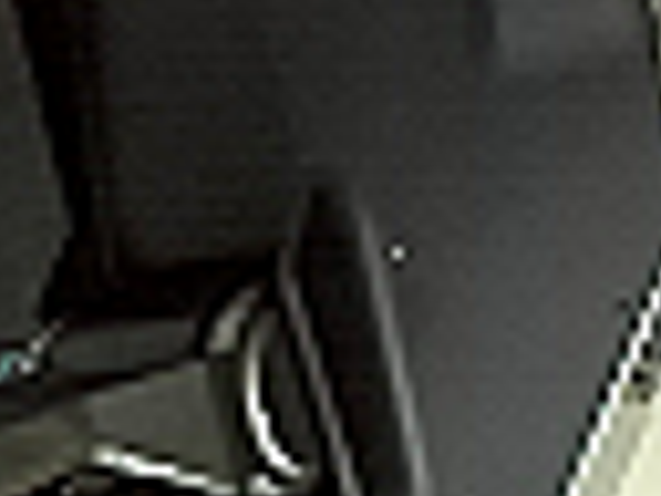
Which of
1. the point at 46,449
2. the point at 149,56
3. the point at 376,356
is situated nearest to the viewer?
the point at 46,449

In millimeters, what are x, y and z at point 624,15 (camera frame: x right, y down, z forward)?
(147, -116, 455)

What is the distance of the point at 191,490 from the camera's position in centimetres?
51.4

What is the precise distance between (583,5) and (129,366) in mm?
317

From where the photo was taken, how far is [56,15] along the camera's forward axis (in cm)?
69.1

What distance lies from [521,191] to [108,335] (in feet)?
0.834

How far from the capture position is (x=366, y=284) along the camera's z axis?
1.790 feet

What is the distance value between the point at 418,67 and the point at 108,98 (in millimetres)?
264

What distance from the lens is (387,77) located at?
52.6 cm

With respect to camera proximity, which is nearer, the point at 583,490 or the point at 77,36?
the point at 583,490

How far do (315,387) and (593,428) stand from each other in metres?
0.160

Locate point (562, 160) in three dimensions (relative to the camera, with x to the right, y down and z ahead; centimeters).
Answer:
(12.2, -4.7, 48.1)

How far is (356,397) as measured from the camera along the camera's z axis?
1.811ft

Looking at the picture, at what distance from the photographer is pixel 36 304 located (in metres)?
0.706

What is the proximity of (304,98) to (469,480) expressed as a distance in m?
0.243

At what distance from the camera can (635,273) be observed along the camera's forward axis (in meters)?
0.471

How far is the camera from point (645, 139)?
0.458m

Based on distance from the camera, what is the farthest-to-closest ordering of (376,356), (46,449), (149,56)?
(149,56) → (376,356) → (46,449)

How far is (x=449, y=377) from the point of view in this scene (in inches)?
20.94

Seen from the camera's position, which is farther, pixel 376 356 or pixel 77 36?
pixel 77 36

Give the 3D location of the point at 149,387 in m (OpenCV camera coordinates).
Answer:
(-0.090, 0.072, 0.497)

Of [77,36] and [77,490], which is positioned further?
[77,36]

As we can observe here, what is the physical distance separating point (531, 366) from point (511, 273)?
0.053 meters
